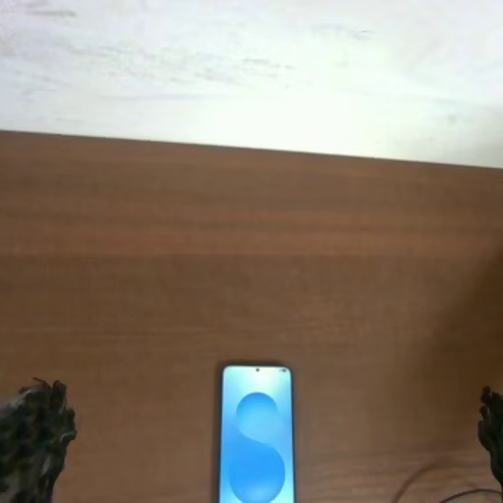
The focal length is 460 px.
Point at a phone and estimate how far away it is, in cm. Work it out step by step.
Position in the image: (254, 407)
Opposite edges: (221, 433), (292, 433)
Size in pixels = 292 - 221 = 71 px
Physical size ≈ 7.2 cm
Depth = focal length · physical size / size in pixels = 460 · 7.2 / 71 = 46.6 cm
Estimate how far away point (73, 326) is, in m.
0.453
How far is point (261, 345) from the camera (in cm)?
49.8
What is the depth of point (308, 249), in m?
0.561
